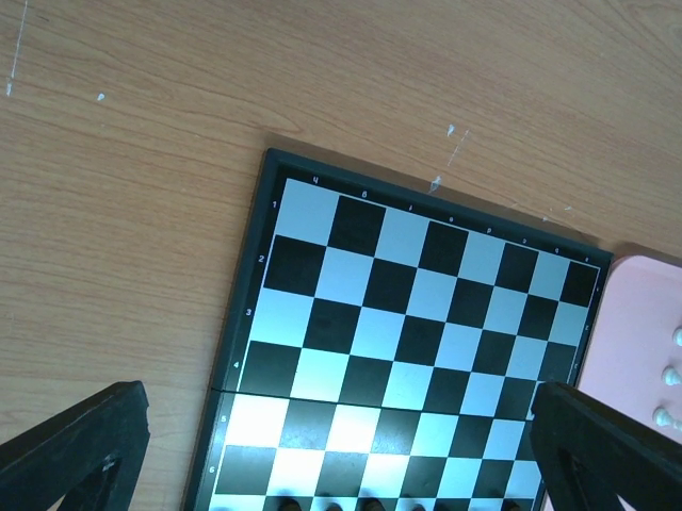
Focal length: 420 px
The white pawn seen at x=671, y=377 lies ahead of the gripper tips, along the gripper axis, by 23.0 cm.
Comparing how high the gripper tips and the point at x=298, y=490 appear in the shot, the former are higher.
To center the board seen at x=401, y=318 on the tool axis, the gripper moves 4.0 cm to the right and 7.9 cm down.
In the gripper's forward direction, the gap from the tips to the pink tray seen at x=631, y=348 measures 22.7 cm.
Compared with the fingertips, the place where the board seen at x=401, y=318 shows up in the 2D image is higher.
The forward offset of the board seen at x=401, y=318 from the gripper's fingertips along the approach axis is 15.7 cm.
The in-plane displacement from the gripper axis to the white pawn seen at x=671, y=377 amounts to 30.8 cm to the right and 19.0 cm down.
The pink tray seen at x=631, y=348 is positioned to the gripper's right.
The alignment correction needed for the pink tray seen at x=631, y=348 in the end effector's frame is 25.8 cm to the right and 15.5 cm down.
